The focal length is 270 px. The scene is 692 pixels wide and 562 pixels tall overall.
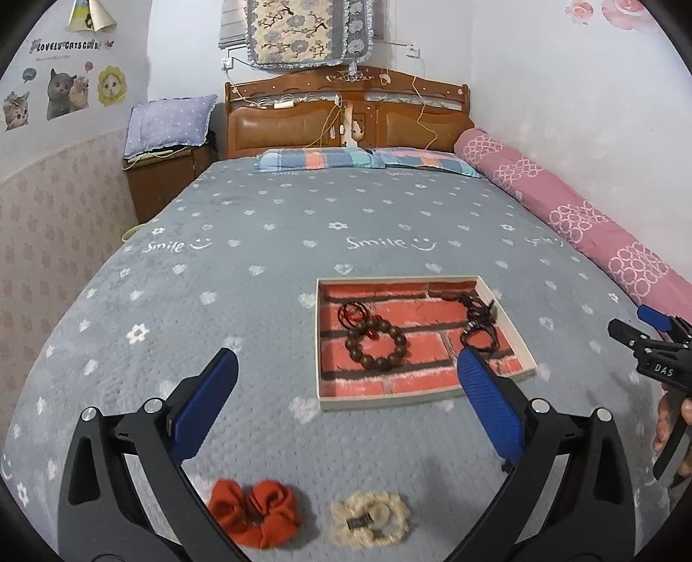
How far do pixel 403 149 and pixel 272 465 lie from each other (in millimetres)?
1715

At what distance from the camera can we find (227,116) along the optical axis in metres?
1.490

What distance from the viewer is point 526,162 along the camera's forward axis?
1.133 metres

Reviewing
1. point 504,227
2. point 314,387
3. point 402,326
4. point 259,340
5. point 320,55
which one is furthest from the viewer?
point 320,55

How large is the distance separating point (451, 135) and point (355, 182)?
1041mm

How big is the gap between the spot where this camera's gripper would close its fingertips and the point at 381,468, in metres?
0.227

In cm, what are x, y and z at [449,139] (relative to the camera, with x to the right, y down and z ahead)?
(72.6, -96.1, 161.7)

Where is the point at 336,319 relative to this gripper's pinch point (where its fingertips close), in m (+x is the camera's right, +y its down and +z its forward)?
(-0.016, 0.039, 0.319)

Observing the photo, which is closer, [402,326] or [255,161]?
[402,326]

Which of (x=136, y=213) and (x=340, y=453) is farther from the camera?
(x=136, y=213)

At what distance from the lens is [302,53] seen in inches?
51.41

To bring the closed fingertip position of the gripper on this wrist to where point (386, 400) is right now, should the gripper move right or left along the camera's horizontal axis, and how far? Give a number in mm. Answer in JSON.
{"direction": "right", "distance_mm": 50}

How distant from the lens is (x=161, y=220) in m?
0.787

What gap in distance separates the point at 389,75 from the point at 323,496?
6.957 ft

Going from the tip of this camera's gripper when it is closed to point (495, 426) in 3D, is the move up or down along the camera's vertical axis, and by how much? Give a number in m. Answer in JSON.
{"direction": "down", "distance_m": 0.018}

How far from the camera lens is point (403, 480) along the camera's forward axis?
0.771 feet

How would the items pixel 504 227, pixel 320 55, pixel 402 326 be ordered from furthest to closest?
pixel 320 55, pixel 504 227, pixel 402 326

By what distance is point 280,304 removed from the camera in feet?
1.564

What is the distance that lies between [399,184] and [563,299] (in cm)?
84.2

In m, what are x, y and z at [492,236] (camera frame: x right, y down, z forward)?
(0.462, -0.122, 0.749)

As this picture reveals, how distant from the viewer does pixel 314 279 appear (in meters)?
0.544

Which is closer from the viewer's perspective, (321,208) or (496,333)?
(496,333)

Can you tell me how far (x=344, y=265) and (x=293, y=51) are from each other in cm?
166.5

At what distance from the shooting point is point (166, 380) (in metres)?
0.314

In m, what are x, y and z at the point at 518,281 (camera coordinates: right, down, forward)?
(0.421, 0.014, 0.556)

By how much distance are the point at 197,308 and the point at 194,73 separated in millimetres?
1973

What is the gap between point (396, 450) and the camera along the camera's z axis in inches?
10.55
